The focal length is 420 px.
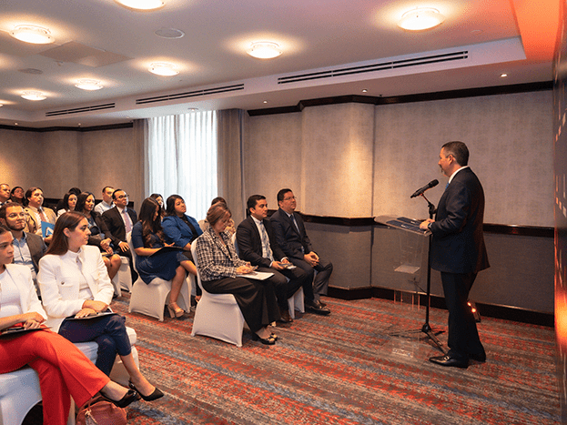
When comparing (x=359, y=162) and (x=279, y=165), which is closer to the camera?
(x=359, y=162)

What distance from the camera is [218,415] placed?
9.22 feet

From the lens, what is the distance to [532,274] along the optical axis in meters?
4.91

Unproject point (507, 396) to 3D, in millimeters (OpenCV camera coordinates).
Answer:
(1645, 1352, 3167)

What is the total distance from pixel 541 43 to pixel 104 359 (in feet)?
13.7

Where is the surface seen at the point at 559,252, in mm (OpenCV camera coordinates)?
(1546, 225, 2427)

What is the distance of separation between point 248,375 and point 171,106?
4830 millimetres

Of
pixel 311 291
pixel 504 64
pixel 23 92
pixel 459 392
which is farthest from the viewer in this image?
pixel 23 92

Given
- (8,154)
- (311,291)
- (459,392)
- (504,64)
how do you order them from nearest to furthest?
(459,392)
(504,64)
(311,291)
(8,154)

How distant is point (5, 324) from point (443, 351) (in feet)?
11.3

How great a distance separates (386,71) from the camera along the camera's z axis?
4.83 m

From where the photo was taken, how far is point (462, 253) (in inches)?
139

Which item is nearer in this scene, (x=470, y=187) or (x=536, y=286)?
(x=470, y=187)

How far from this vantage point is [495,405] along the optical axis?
3.03 m

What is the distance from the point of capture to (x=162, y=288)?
4.68 metres

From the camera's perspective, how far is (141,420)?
2.73m

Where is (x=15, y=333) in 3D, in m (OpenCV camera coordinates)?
(-1.52, 0.69, 2.35)

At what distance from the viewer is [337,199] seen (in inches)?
230

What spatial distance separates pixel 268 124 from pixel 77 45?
133 inches

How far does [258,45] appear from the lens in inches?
170

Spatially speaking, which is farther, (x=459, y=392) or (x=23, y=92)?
(x=23, y=92)

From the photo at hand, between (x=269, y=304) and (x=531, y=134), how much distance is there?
141 inches

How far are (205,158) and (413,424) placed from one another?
6.10 metres
